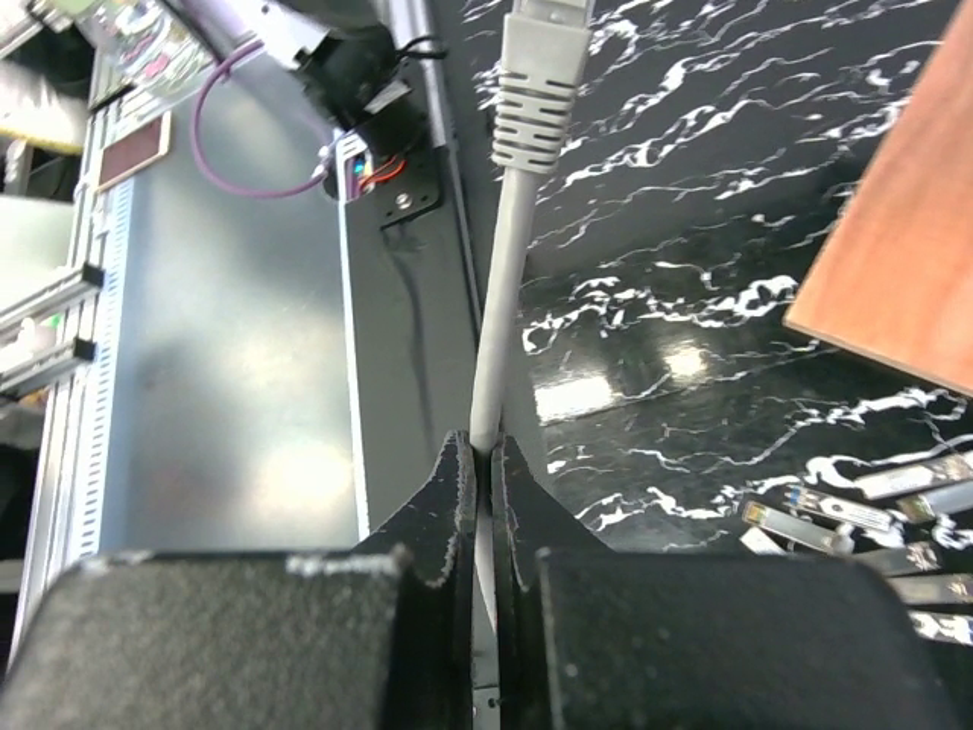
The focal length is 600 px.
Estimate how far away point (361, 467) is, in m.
0.52
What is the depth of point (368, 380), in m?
0.54
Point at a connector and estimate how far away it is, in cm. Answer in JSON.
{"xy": [545, 31], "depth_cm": 9.0}
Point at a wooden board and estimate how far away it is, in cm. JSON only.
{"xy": [887, 292], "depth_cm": 38.0}
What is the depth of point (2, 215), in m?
1.16
